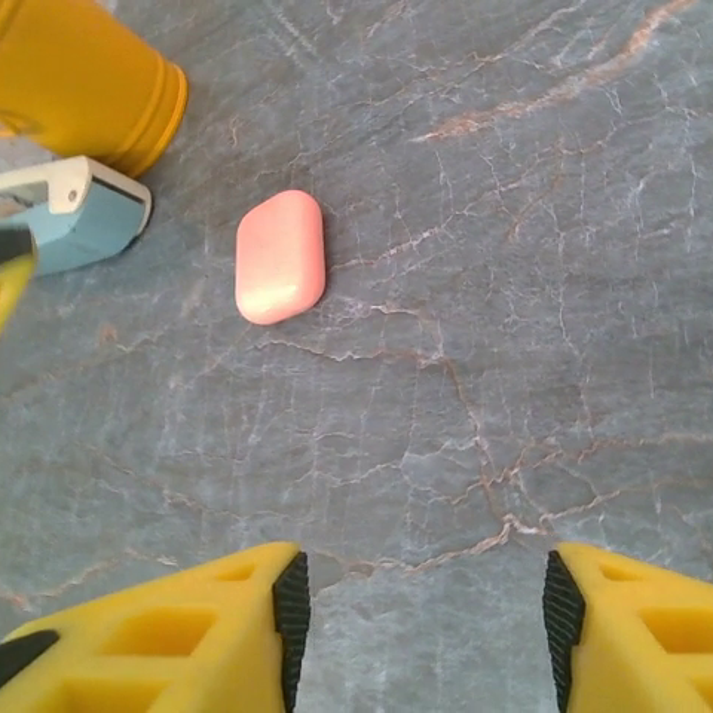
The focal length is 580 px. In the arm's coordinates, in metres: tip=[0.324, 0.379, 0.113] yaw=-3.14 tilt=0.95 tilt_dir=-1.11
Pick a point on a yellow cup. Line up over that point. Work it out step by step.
Yellow cup: at (64, 75)
Spot straight below the gripper: (597, 571)
Gap right in the picture ~ -0.241 m
Gap up in the picture ~ 0.253 m
Picture right, in the arm's axes = (cos(yaw), sin(yaw)) = (cos(-3.14), sin(-3.14)) = (-1.000, -0.002)
Picture up, in the arm's axes = (-sin(yaw), cos(yaw)) = (0.002, -1.000)
Move = gap right * picture right + gap up * picture up = -0.241 * (-1.000, -0.002) + 0.253 * (0.002, -1.000) = (0.242, -0.253) m
Target = tip + move = (0.324, 0.379) + (0.242, -0.253) = (0.566, 0.126) m
Length of the move = sqrt(0.242**2 + (-0.253)**2) = 0.350 m
Lined up already (within 0.02 m)? 0.350 >= 0.02, so no
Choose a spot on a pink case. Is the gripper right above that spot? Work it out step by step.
Pink case: at (280, 257)
Spot straight below the gripper: (597, 571)
Gap right in the picture ~ -0.118 m
Gap up in the picture ~ 0.128 m
Picture right, in the arm's axes = (cos(yaw), sin(yaw)) = (cos(-3.14), sin(-3.14)) = (-1.000, -0.002)
Picture up, in the arm's axes = (-sin(yaw), cos(yaw)) = (0.002, -1.000)
Move = gap right * picture right + gap up * picture up = -0.118 * (-1.000, -0.002) + 0.128 * (0.002, -1.000) = (0.118, -0.128) m
Target = tip + move = (0.324, 0.379) + (0.118, -0.128) = (0.442, 0.251) m
Length of the move = sqrt(0.118**2 + (-0.128)**2) = 0.174 m
Lined up (within 0.02 m)? 0.174 >= 0.02, so no
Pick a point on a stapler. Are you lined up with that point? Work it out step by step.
Stapler: at (70, 210)
Spot straight below the gripper: (597, 571)
Gap right in the picture ~ -0.262 m
Gap up in the picture ~ 0.189 m
Picture right, in the arm's axes = (cos(yaw), sin(yaw)) = (cos(-3.14), sin(-3.14)) = (-1.000, -0.002)
Picture up, in the arm's axes = (-sin(yaw), cos(yaw)) = (0.002, -1.000)
Move = gap right * picture right + gap up * picture up = -0.262 * (-1.000, -0.002) + 0.189 * (0.002, -1.000) = (0.262, -0.188) m
Target = tip + move = (0.324, 0.379) + (0.262, -0.188) = (0.586, 0.191) m
Length of the move = sqrt(0.262**2 + (-0.188)**2) = 0.322 m
Lined up (within 0.02 m)? 0.322 >= 0.02, so no
